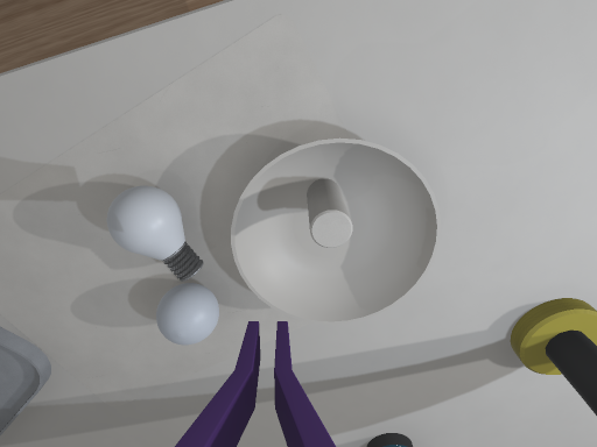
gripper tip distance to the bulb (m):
0.152
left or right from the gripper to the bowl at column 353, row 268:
right
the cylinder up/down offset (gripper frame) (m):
0.016 up
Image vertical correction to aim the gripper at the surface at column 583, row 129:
up
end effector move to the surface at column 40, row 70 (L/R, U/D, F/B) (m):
0.177 left; 0.102 up; 0.171 forward
